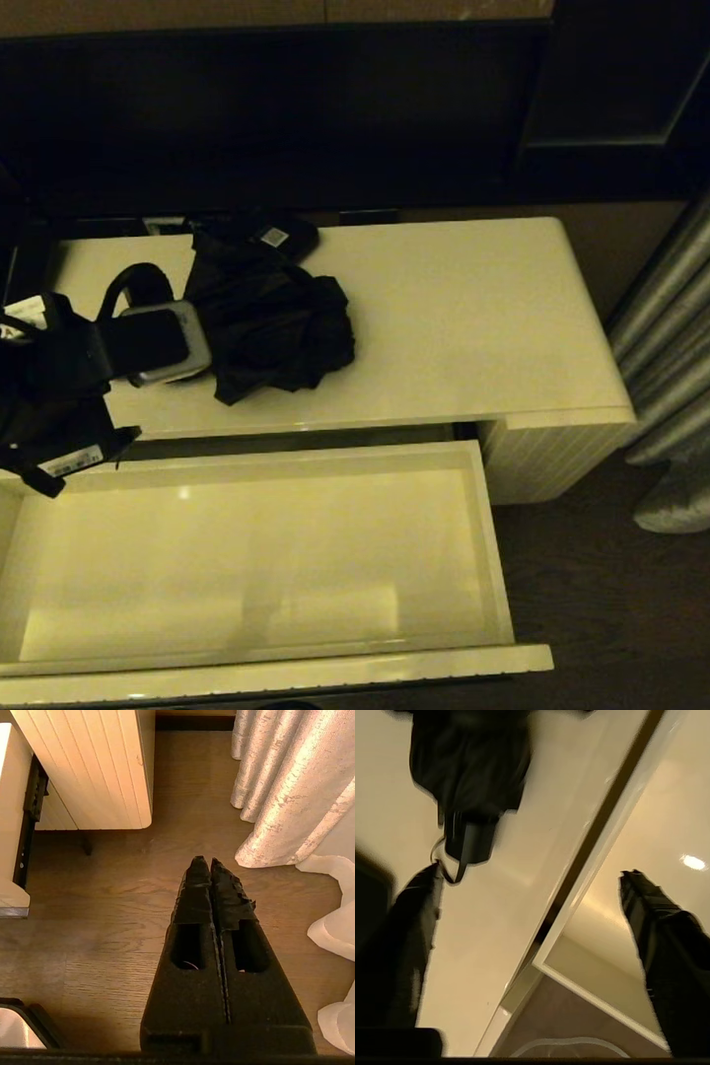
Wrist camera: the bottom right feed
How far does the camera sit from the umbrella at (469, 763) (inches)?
7.4 inches

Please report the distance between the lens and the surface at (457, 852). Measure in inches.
9.0 inches

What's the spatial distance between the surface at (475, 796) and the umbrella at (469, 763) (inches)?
0.8 inches

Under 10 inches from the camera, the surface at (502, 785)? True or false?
true

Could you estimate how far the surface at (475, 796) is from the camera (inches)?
7.9 inches

